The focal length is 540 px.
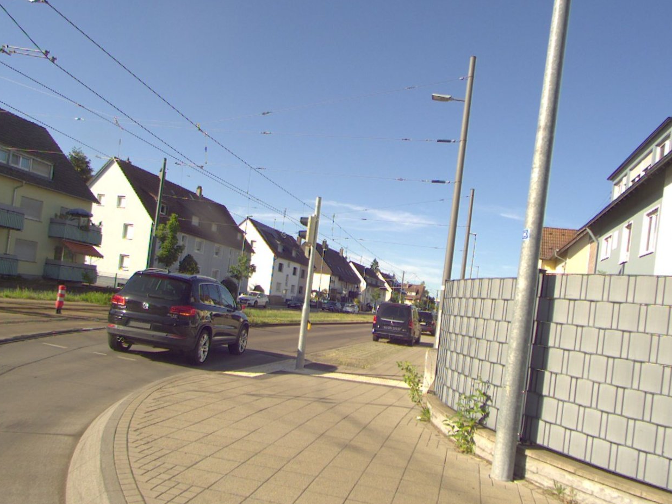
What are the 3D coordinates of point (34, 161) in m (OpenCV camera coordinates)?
(-20.41, -5.82, 36.93)

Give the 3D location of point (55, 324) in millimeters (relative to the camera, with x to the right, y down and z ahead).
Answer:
(-7046, 1762, 13376)

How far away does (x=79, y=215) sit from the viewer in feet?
126

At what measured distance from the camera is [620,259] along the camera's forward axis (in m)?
21.7

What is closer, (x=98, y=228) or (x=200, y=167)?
(x=200, y=167)

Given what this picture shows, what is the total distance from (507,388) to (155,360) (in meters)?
7.59

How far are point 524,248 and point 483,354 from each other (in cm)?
131

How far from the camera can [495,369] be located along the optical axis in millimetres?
5104

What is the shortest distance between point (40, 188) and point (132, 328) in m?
32.6

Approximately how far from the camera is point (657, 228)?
17.6m

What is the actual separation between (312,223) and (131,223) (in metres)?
43.4

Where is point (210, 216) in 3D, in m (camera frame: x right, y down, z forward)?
(-14.85, -3.95, 63.84)

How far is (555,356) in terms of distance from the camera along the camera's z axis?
4.43 m

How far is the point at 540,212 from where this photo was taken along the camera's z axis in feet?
14.8

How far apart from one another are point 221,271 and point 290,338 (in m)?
44.4

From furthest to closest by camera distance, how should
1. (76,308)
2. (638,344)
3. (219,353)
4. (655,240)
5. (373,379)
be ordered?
(76,308), (655,240), (219,353), (373,379), (638,344)

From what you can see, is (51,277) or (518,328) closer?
(518,328)

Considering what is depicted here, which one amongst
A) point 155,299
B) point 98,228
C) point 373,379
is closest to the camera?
point 155,299

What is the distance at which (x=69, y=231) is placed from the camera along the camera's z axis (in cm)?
3800

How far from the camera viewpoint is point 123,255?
50.2 m

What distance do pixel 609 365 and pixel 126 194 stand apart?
51.9 meters

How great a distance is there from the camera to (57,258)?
39.6 m

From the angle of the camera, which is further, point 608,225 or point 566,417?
point 608,225
